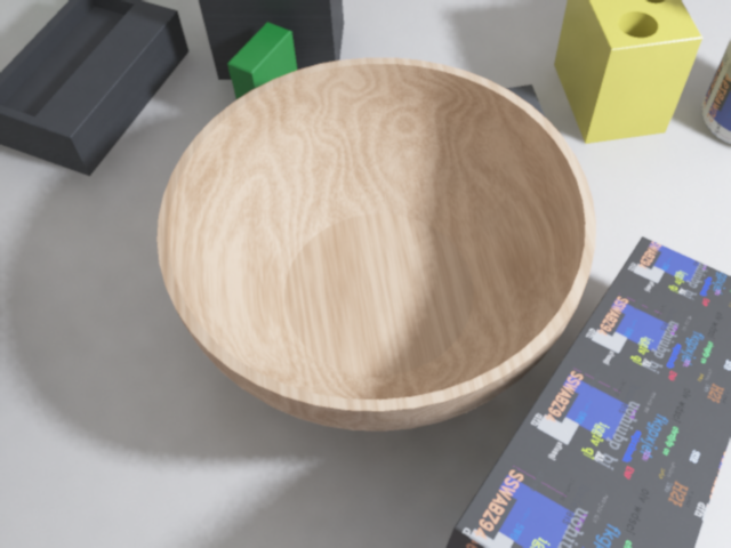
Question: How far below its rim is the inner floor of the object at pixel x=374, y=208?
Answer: 7.1 cm

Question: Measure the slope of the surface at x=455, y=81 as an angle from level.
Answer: 88°

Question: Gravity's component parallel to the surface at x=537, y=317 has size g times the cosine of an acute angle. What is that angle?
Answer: 37°

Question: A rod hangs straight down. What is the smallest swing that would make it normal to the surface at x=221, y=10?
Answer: 90°

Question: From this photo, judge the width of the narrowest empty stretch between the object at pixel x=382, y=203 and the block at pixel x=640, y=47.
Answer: 6.0 cm

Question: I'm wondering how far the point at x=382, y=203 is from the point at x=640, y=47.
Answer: 16.0 cm

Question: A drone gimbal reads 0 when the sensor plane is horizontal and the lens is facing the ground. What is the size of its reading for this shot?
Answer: 33°

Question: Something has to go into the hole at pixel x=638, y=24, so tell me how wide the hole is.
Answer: 2.1 cm

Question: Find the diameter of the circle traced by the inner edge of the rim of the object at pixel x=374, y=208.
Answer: 19.0 cm

